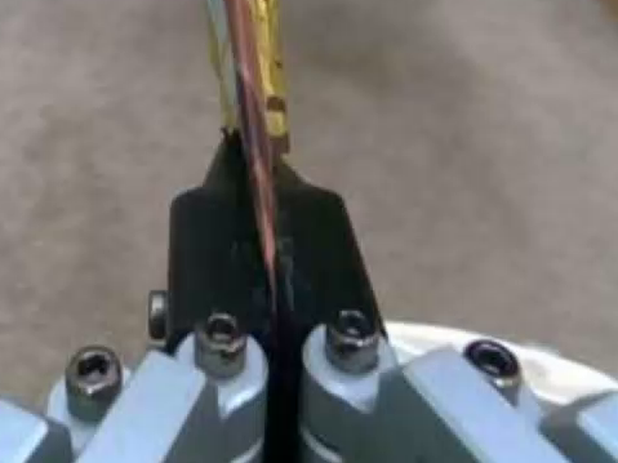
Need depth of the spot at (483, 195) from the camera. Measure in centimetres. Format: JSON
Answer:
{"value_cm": 40.8}
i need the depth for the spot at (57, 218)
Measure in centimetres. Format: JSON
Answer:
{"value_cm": 24.8}
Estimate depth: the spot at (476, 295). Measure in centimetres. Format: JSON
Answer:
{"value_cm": 35.2}
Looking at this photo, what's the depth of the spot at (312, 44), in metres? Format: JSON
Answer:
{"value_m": 0.412}
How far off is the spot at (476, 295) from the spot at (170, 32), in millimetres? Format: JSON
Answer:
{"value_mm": 196}
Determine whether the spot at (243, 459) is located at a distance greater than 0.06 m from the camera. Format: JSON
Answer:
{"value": true}
